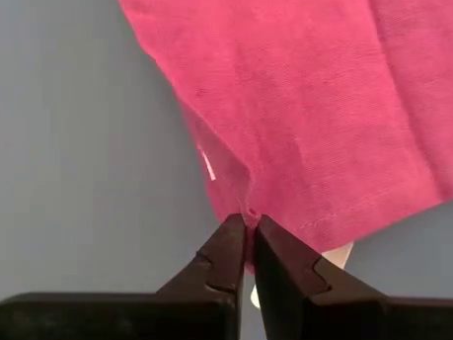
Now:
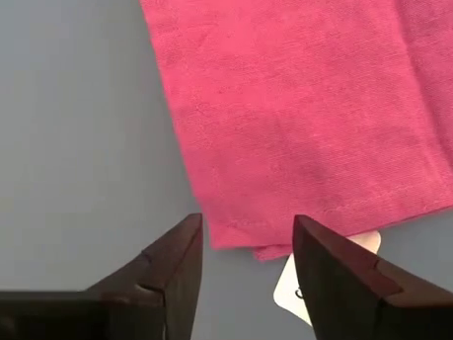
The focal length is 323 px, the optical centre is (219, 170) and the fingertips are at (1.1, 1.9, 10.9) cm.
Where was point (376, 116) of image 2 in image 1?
[357, 115]
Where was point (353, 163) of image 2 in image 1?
[339, 166]
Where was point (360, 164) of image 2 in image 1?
[345, 167]
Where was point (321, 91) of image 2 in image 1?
[301, 91]
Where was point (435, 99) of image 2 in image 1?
[412, 98]
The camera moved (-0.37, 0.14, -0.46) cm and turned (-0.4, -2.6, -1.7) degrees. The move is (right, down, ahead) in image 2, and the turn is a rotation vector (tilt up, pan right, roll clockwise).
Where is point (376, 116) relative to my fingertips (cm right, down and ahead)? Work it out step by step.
In image 1: (357, 115)
Lens distortion: small
With the camera's turn undone = (357, 115) rotated by (0.4, 2.6, 1.7) degrees = (377, 116)
Parallax in x = 377 - 376 = 1 px, too small to triangulate
Estimated depth ≈ 14.3 cm
Right of the camera = (x - centre x) * depth / focal length = (376 - 219) * 14.3 / 323 = 7.0 cm
Down from the camera = (y - centre y) * depth / focal length = (116 - 170) * 14.3 / 323 = -2.4 cm
Offset = (right, down, depth) - fingertips = (7.0, -2.4, 14.3) - (1.1, 1.9, 10.9) = (5.9, -4.3, 3.4) cm
Between the fingers? no
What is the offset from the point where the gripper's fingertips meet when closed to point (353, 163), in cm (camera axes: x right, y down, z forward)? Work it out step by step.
In image 1: (339, 166)
Lens distortion: small
With the camera's turn undone = (339, 166) rotated by (0.4, 2.6, 1.7) degrees = (356, 167)
Parallax in y = 167 - 163 = 4 px, too small to triangulate
Estimated depth ≈ 14.3 cm
Right of the camera = (x - centre x) * depth / focal length = (353 - 219) * 14.3 / 323 = 5.9 cm
Down from the camera = (y - centre y) * depth / focal length = (163 - 170) * 14.3 / 323 = -0.3 cm
Offset = (right, down, depth) - fingertips = (5.9, -0.3, 14.3) - (1.1, 1.9, 10.9) = (4.8, -2.2, 3.4) cm
Between the fingers? no
